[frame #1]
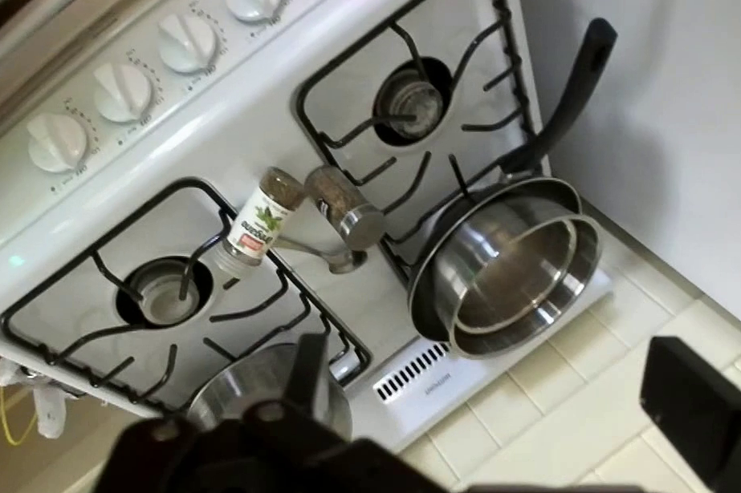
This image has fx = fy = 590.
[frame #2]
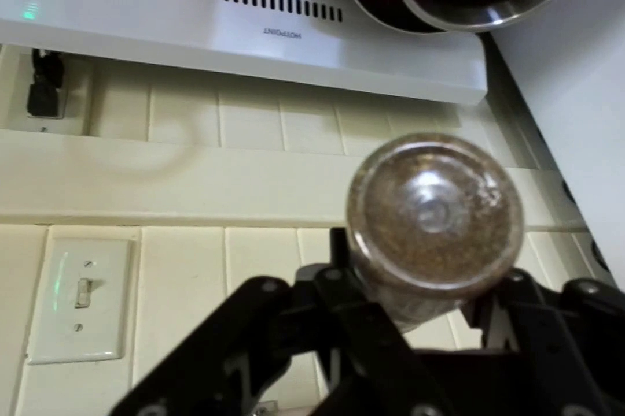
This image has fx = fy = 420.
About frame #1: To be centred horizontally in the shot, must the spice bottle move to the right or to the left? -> right
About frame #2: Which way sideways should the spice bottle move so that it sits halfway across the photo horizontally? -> left
